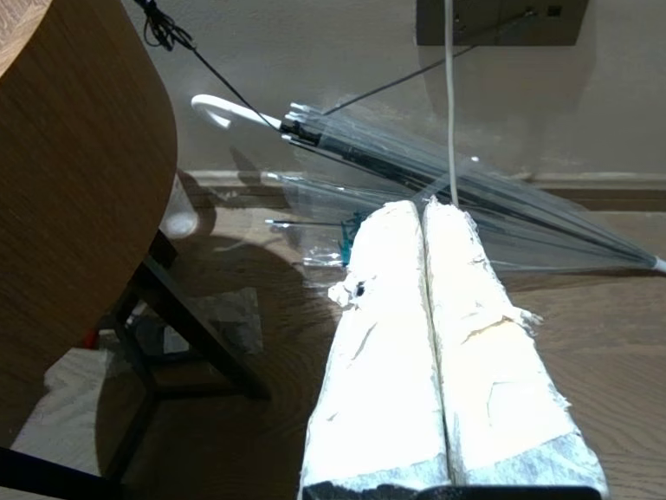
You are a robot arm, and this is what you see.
Camera distance of the point at (160, 98)? In inches, please.
=> 16.0
Determine whether the point at (307, 218) is located at a distance greater than 10 inches from the camera. (yes/no)
=> yes
I'd like to know the distance between the point at (160, 98) and the point at (71, 418). In inches, please.
=> 23.4
Tell me which of the point at (272, 314) and the point at (27, 301) is more distant from the lens.
=> point at (272, 314)
Estimate depth: the point at (71, 418). In inches, please.
=> 32.1
How far do you reckon the point at (272, 314) is from the point at (27, 301)? In inches, please.
=> 22.2
Tell me: the point at (146, 300) or the point at (358, 26), which is nearer the camera?
=> point at (146, 300)
